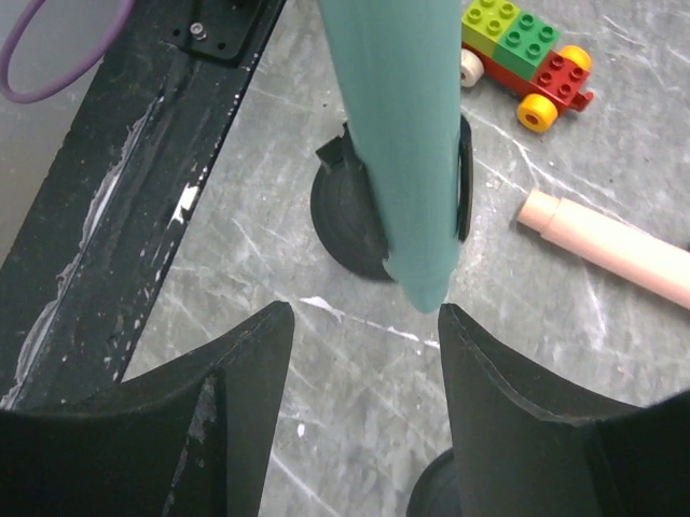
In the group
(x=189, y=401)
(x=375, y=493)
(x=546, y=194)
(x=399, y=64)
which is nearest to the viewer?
(x=189, y=401)

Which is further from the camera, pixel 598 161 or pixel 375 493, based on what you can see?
pixel 598 161

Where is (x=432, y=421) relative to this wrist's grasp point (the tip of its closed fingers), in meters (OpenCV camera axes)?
(0.055, 0.093, 0.166)

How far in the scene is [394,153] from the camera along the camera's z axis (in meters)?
0.13

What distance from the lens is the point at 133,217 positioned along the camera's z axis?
36.5 centimetres

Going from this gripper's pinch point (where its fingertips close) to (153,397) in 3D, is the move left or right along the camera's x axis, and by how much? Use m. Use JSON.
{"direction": "left", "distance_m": 0.036}

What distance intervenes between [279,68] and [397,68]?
0.978ft

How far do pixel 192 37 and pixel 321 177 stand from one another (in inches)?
6.40

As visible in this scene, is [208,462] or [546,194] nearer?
[208,462]

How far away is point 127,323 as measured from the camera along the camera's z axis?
1.153 ft

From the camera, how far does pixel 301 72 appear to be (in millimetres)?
376

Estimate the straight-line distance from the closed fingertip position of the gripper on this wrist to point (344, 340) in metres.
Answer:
0.19

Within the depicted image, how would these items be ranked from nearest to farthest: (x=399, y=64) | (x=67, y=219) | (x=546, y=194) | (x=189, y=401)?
(x=189, y=401) → (x=399, y=64) → (x=546, y=194) → (x=67, y=219)

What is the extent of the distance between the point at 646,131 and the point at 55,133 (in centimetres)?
45.8

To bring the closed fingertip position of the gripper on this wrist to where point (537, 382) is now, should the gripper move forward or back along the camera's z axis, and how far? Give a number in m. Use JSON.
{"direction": "back", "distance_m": 0.068}

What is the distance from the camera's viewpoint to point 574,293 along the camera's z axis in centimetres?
31.9

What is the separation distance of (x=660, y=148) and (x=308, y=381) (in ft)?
1.02

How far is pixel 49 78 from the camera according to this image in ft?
1.29

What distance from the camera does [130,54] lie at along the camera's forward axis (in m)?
0.39

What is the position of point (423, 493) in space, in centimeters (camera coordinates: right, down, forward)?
(5.1, 15.3, 30.0)

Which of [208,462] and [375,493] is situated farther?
[375,493]

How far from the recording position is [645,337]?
30.8 cm

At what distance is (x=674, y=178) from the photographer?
32.6 cm

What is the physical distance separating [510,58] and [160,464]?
1.087 feet

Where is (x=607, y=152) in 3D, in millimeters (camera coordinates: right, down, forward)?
(197, -80, 335)

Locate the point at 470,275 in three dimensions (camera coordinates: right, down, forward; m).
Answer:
(0.090, 0.012, 0.330)

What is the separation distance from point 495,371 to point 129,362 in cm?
32.1
